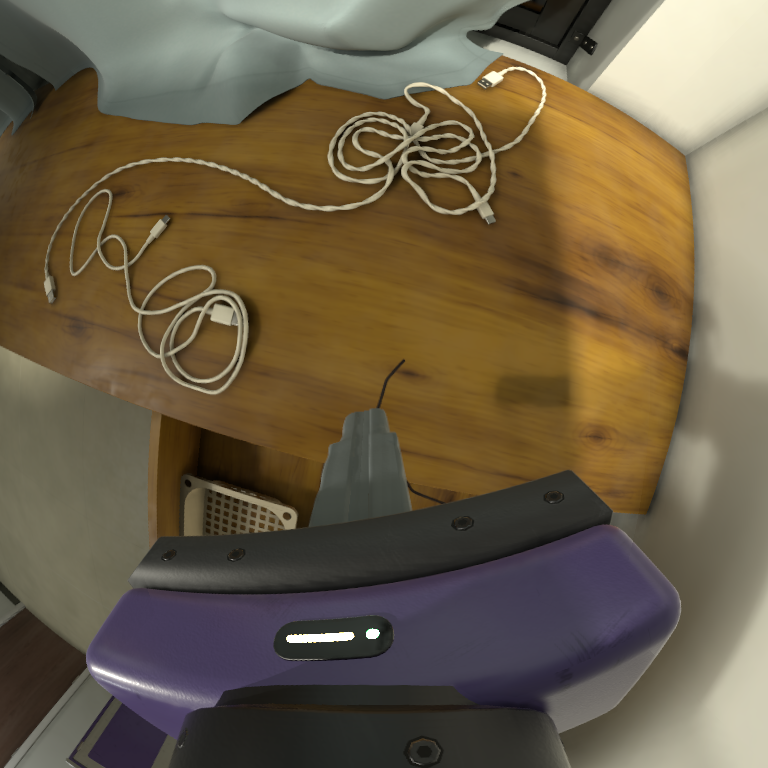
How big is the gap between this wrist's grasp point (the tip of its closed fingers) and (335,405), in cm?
10.1

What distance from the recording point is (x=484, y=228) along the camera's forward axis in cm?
27.1

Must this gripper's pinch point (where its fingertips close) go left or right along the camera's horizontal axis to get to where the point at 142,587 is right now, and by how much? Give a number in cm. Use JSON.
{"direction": "left", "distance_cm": 4.9}

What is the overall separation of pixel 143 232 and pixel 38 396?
159.3cm

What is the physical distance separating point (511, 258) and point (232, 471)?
428mm

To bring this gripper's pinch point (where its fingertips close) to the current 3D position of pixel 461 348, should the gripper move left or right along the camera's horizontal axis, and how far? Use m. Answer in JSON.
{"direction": "right", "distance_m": 0.073}

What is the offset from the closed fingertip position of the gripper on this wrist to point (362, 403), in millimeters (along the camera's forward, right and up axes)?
(96, -10, 9)

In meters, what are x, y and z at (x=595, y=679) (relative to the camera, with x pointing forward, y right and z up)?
(0.028, 0.030, -0.042)

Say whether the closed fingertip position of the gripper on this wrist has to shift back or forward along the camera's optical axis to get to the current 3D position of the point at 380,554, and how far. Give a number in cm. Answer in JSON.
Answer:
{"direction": "back", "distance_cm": 12.4}

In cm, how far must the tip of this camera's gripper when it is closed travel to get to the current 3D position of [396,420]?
10.0

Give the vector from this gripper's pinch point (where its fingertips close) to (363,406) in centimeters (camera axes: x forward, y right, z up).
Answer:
(9.6, -0.9, 0.7)

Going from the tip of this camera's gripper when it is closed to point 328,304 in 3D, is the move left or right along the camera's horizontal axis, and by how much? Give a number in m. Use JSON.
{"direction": "left", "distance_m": 0.038}

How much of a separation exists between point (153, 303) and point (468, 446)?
324 mm

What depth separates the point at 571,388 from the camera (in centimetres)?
28.4

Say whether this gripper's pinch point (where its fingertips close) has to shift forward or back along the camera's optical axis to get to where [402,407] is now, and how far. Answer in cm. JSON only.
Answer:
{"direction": "forward", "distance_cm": 9.7}

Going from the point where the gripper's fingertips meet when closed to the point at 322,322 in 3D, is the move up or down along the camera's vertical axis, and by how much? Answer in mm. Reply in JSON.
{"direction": "up", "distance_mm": 76}

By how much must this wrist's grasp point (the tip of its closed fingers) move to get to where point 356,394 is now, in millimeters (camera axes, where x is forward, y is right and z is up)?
(95, -15, 17)

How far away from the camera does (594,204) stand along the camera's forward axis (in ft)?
0.887

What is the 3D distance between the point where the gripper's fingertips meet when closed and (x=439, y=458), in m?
0.122

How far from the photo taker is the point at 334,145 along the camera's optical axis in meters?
0.259
